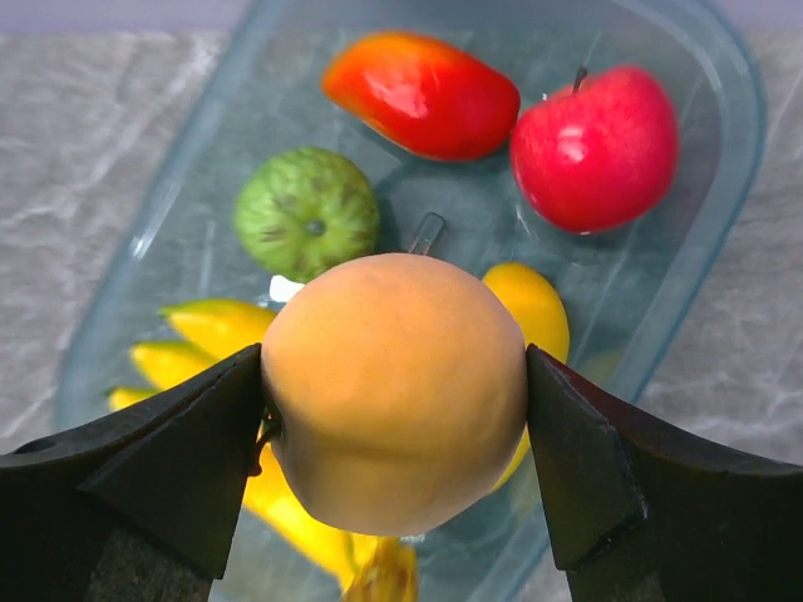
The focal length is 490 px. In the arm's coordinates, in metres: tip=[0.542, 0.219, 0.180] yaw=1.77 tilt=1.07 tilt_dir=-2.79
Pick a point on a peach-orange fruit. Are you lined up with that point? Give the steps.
Peach-orange fruit: pixel (395, 389)
Spot straight below the gripper: (394, 359)
Offset right in the picture ~ 0.013 m
Offset up in the picture ~ -0.008 m
Picture right, in the arm's axes = (cos(yaw), sin(yaw)) = (cos(1.77), sin(1.77)) = (-0.198, 0.980)
Picture up, in the arm's axes = (-sin(yaw), cos(yaw)) = (-0.980, -0.198)
Move = offset right * picture right + offset up * picture up = 0.013 * (-0.198, 0.980) + (-0.008) * (-0.980, -0.198) = (0.005, 0.014) m
Target = tip + move = (0.542, 0.219) + (0.005, 0.014) = (0.547, 0.233) m
Distance to move = sqrt(0.005**2 + 0.014**2) = 0.015 m
Lined up (within 0.02 m)? 0.015 < 0.02, so yes
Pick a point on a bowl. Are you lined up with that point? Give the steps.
Bowl: pixel (718, 238)
Spot straight below the gripper: (394, 359)
Offset right in the picture ~ 0.114 m
Offset up in the picture ~ 0.053 m
Picture right, in the arm's axes = (cos(yaw), sin(yaw)) = (cos(1.77), sin(1.77)) = (-0.198, 0.980)
Picture up, in the arm's axes = (-sin(yaw), cos(yaw)) = (-0.980, -0.198)
Move = offset right * picture right + offset up * picture up = 0.114 * (-0.198, 0.980) + 0.053 * (-0.980, -0.198) = (-0.075, 0.101) m
Target = tip + move = (0.542, 0.219) + (-0.075, 0.101) = (0.467, 0.320) m
Distance to move = sqrt((-0.075)**2 + 0.101**2) = 0.126 m
Lined up (within 0.02 m)? 0.126 >= 0.02, so no
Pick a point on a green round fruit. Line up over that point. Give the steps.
Green round fruit: pixel (305, 212)
Spot straight below the gripper: (394, 359)
Offset right in the picture ~ -0.071 m
Offset up in the picture ~ 0.079 m
Picture right, in the arm's axes = (cos(yaw), sin(yaw)) = (cos(1.77), sin(1.77)) = (-0.198, 0.980)
Picture up, in the arm's axes = (-sin(yaw), cos(yaw)) = (-0.980, -0.198)
Move = offset right * picture right + offset up * picture up = -0.071 * (-0.198, 0.980) + 0.079 * (-0.980, -0.198) = (-0.063, -0.085) m
Target = tip + move = (0.542, 0.219) + (-0.063, -0.085) = (0.479, 0.134) m
Distance to move = sqrt((-0.063)**2 + (-0.085)**2) = 0.106 m
Lined up already (within 0.02 m)? 0.106 >= 0.02, so no
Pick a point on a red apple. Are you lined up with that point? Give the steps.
Red apple: pixel (592, 148)
Spot straight below the gripper: (394, 359)
Offset right in the picture ~ 0.067 m
Offset up in the picture ~ 0.095 m
Picture right, in the arm's axes = (cos(yaw), sin(yaw)) = (cos(1.77), sin(1.77)) = (-0.198, 0.980)
Picture up, in the arm's axes = (-sin(yaw), cos(yaw)) = (-0.980, -0.198)
Move = offset right * picture right + offset up * picture up = 0.067 * (-0.198, 0.980) + 0.095 * (-0.980, -0.198) = (-0.106, 0.047) m
Target = tip + move = (0.542, 0.219) + (-0.106, 0.047) = (0.436, 0.266) m
Distance to move = sqrt((-0.106)**2 + 0.047**2) = 0.116 m
Lined up (within 0.02 m)? 0.116 >= 0.02, so no
